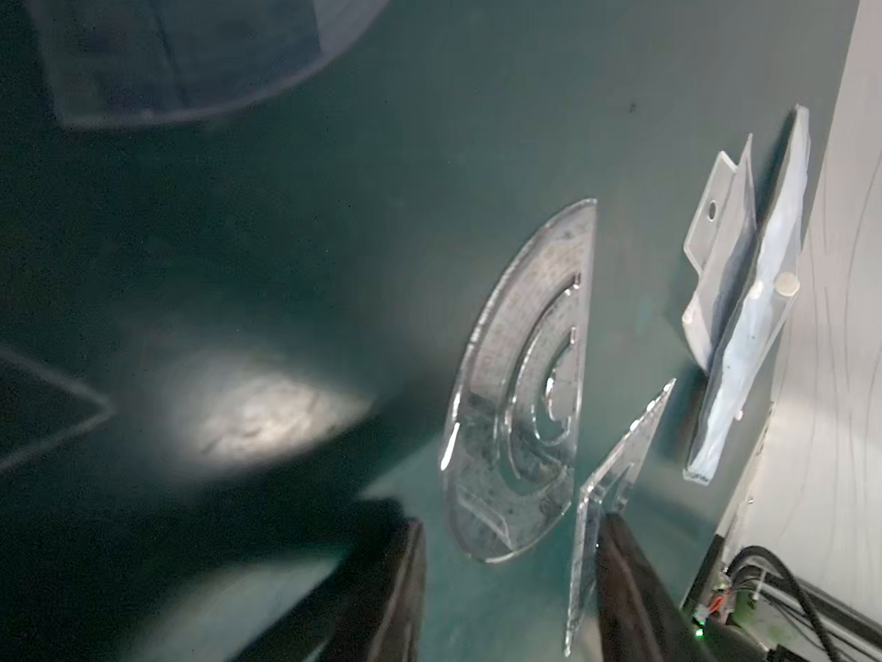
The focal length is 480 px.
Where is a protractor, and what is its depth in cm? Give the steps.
Position in the image: (521, 399)
Opposite edges: (499, 562), (527, 240)
Size in pixels = √((527 - 499)² + (562 - 240)²) = 323 px
Physical size ≈ 8.4 cm
Depth = focal length · physical size / size in pixels = 480 · 8.4 / 323 = 12.5 cm
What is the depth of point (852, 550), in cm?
63.3
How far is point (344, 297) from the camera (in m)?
0.070
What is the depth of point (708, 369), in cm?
26.6
